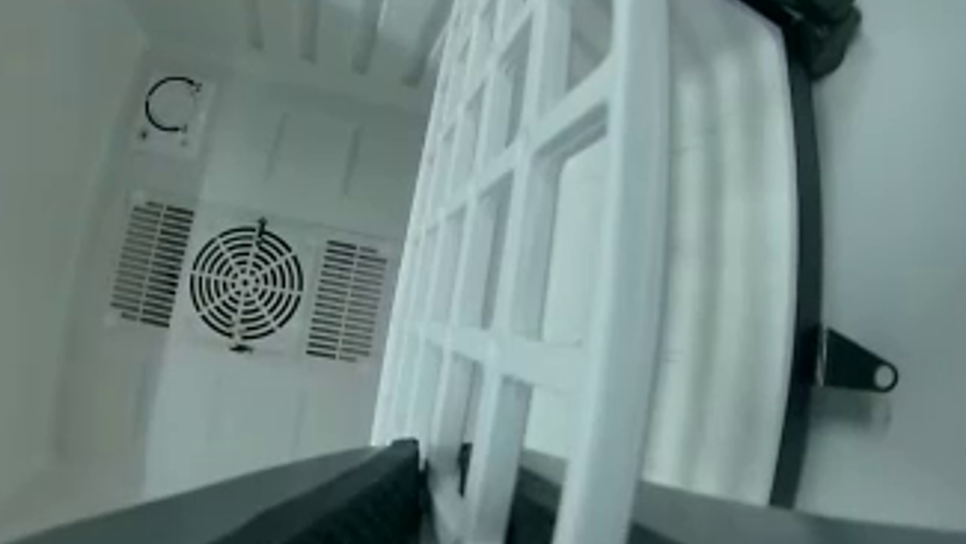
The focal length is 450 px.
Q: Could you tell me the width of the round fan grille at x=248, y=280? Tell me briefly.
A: To grasp the round fan grille at x=248, y=280, the gripper must open about 8.5 centimeters.
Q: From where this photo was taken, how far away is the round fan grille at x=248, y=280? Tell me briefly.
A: The round fan grille at x=248, y=280 has a depth from the camera of 31.7 centimeters.
